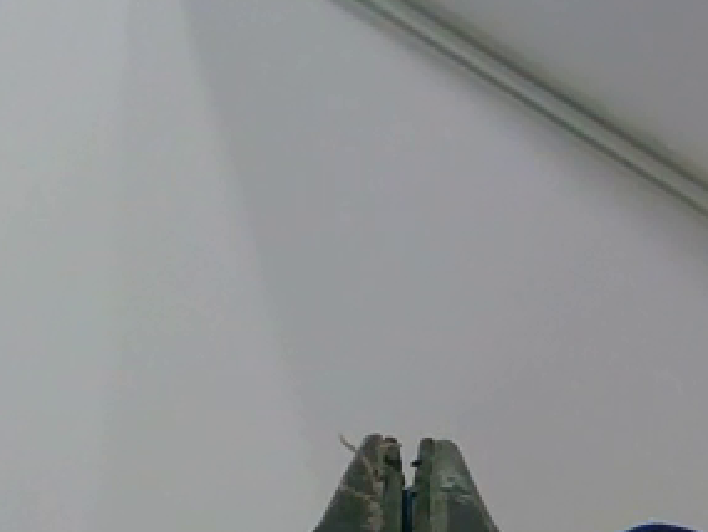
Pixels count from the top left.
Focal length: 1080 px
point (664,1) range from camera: 888 millimeters
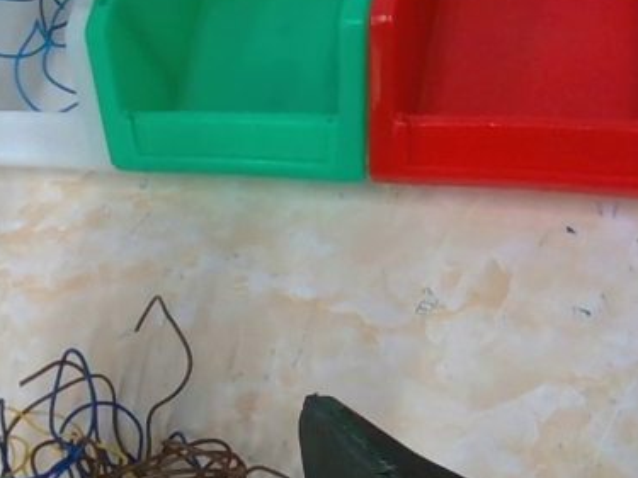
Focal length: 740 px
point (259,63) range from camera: 383 millimeters
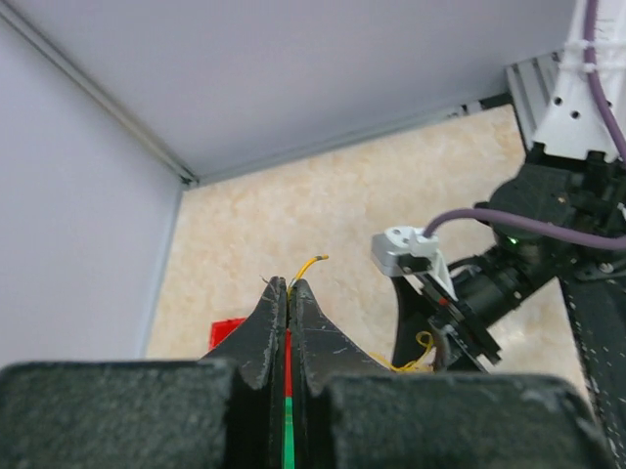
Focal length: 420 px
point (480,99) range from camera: 800 millimeters
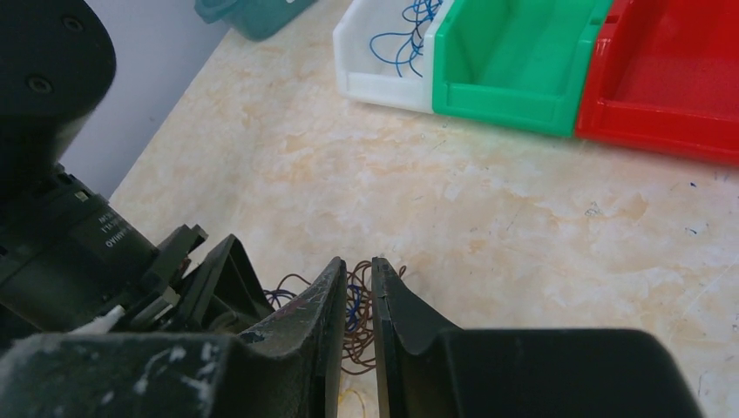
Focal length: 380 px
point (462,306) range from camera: 290 millimeters
